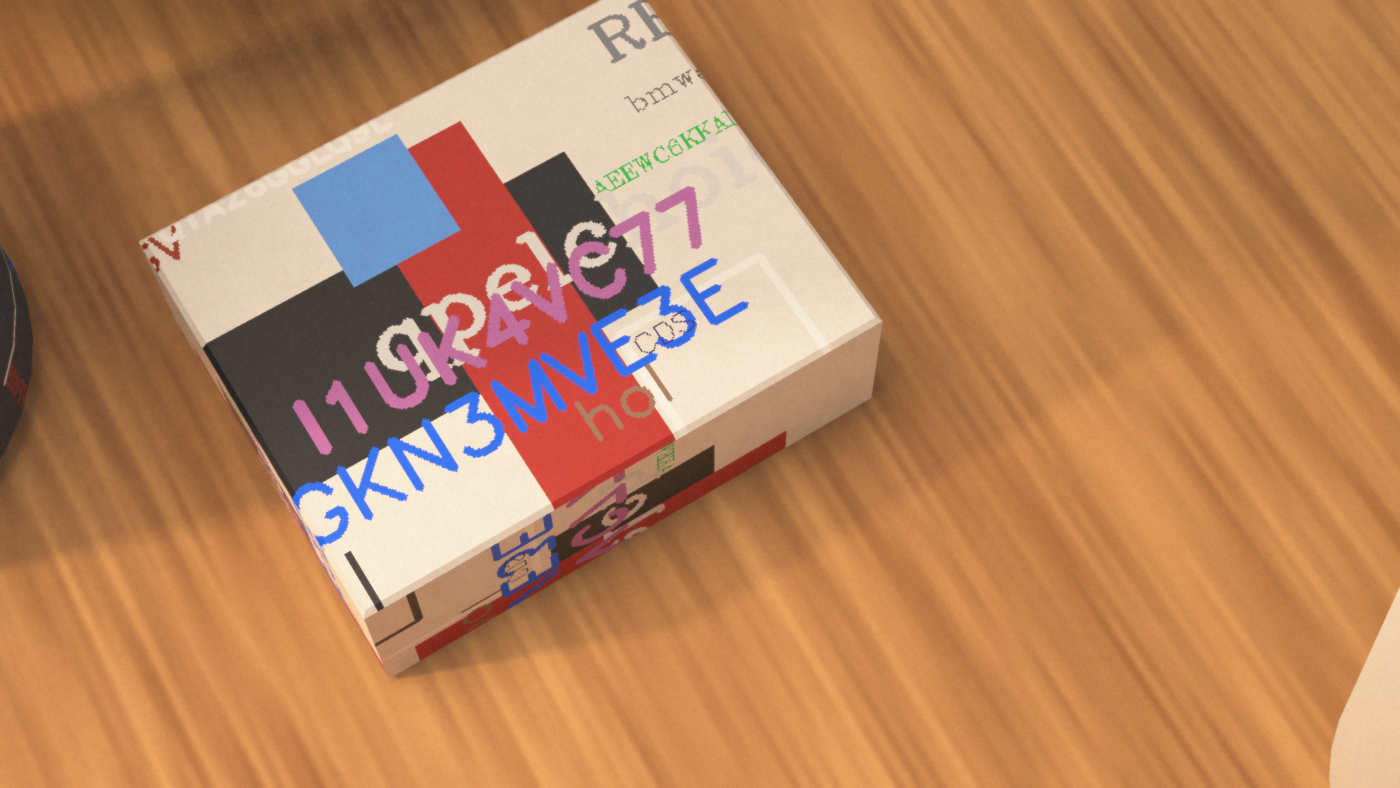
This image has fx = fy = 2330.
deeper of the box at pixel column 515, row 323 and point column 1175, row 24:
point column 1175, row 24
deeper of point column 1338, row 88 and point column 583, row 427:
point column 1338, row 88
est. distance point column 583, row 427 to the box at pixel column 515, row 323 (m):
0.019
